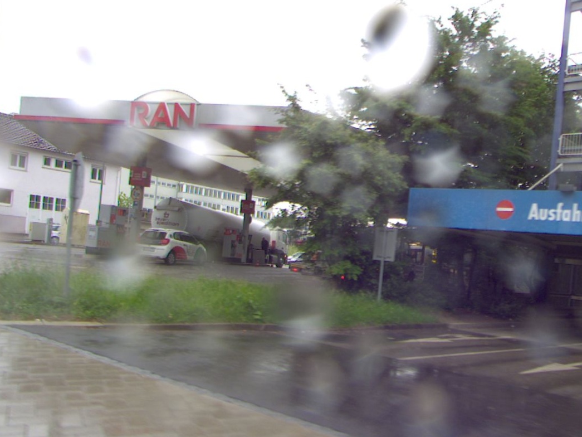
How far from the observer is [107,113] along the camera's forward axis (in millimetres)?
21055

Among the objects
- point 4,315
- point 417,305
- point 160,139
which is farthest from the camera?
point 160,139

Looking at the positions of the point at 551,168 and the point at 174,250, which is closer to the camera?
the point at 551,168

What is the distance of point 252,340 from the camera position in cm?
1037

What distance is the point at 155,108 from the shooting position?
20.4m

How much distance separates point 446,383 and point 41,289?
13.4 meters

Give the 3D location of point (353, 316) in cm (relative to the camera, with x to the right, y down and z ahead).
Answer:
(140, 211, 1216)

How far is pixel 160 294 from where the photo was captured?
1009 cm

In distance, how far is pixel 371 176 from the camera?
14146 millimetres

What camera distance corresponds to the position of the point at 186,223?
31974mm

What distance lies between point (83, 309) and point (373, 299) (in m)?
6.92

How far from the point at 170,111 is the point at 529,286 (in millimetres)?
17311

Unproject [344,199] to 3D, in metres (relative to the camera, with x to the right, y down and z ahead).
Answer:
(1.36, -0.46, 13.86)

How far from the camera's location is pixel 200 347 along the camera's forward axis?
10.0 m

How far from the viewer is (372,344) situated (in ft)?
33.7

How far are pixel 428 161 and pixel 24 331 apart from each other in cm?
1280

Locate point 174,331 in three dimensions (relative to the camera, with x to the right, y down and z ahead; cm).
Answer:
(-186, 179, 930)

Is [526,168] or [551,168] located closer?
[551,168]

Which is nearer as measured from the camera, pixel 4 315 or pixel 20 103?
pixel 4 315

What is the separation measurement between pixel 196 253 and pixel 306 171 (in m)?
12.9

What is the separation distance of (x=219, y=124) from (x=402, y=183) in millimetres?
6436

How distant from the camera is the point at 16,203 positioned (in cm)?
4808

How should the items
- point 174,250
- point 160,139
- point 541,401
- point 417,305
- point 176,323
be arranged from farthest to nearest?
point 174,250 > point 160,139 > point 541,401 > point 417,305 > point 176,323
